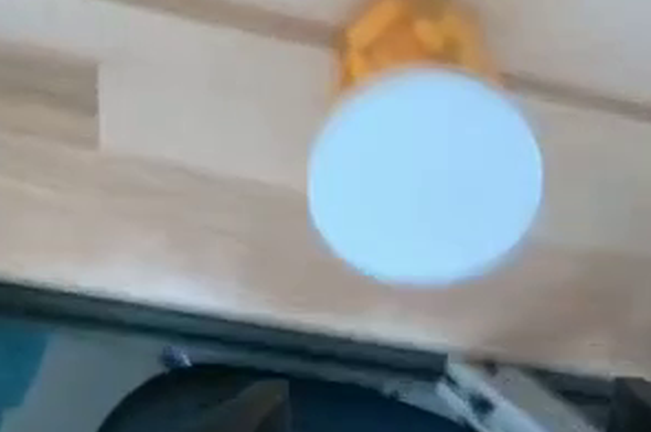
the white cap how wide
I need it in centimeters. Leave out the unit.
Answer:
4.3
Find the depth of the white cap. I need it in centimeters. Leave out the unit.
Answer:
13.2
